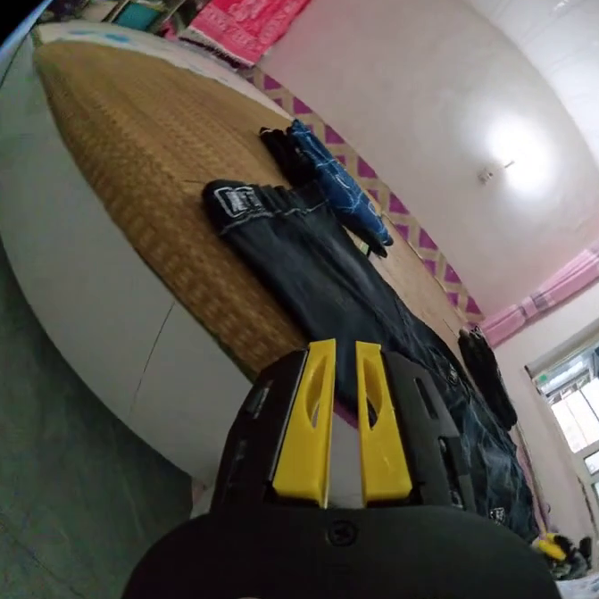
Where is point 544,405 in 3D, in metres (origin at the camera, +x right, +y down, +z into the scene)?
(1.723, 0.709, 1.096)

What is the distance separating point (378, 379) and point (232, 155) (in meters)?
0.461

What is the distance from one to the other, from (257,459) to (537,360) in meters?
2.389

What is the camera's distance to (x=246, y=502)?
0.171 feet

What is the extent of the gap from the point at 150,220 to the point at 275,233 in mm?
140

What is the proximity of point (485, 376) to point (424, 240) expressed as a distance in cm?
170.1

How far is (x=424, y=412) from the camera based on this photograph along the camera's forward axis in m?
0.071

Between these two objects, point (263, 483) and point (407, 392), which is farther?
point (407, 392)

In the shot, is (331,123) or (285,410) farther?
(331,123)

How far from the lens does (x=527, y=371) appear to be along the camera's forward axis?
55.46 inches

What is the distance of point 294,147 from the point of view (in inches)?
22.02

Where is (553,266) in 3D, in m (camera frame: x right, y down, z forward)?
(2.435, -0.455, 1.621)

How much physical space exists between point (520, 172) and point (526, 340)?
61.44 inches

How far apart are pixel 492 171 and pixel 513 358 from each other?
5.586 ft

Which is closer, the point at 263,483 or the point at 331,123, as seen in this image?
the point at 263,483

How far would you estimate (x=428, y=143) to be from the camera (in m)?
1.804

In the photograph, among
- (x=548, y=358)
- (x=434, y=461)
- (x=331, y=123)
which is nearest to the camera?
(x=434, y=461)

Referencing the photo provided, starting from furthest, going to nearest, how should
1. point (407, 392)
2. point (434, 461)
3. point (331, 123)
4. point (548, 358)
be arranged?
point (331, 123), point (548, 358), point (407, 392), point (434, 461)

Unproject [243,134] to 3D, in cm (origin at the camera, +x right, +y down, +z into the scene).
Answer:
(-15.3, -40.6, 55.9)

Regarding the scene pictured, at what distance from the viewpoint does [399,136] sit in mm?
1873

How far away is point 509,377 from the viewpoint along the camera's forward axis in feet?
4.983

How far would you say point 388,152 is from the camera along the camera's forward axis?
1.967 metres

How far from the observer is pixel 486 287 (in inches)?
80.47
